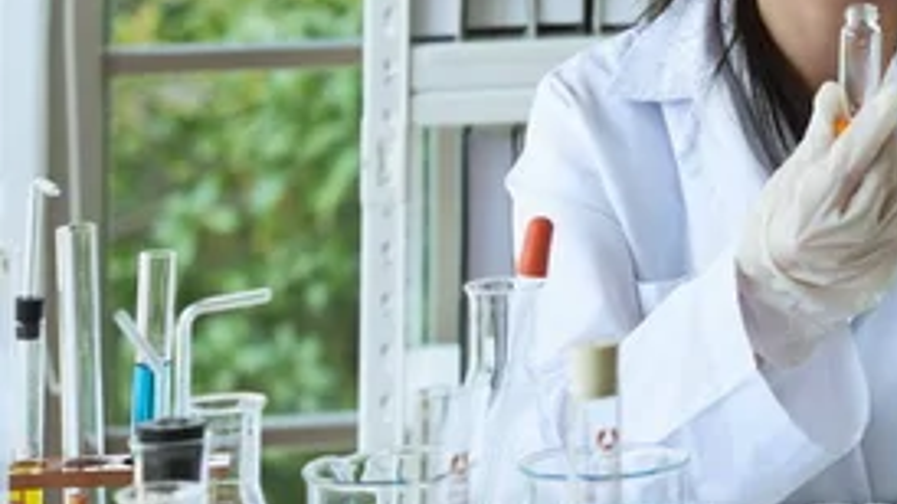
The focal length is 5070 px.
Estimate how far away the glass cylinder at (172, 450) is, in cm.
304.9
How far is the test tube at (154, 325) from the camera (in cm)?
323.0
